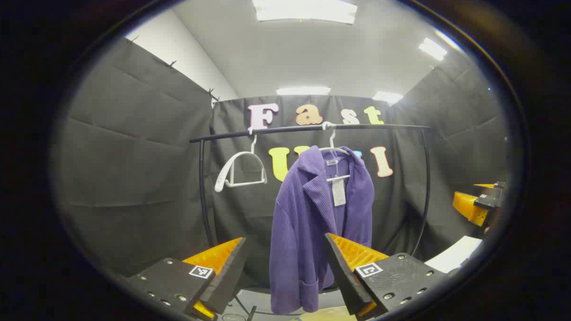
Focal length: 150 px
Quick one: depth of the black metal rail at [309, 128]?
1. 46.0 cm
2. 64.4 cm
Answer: 1
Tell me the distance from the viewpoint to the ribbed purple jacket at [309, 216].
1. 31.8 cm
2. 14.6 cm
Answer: 1
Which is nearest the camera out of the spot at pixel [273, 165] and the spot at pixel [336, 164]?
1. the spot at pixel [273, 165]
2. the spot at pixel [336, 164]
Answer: 2
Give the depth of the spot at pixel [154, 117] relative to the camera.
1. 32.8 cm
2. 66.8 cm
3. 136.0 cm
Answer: 2
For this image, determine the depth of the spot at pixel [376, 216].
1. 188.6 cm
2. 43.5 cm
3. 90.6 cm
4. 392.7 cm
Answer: 3
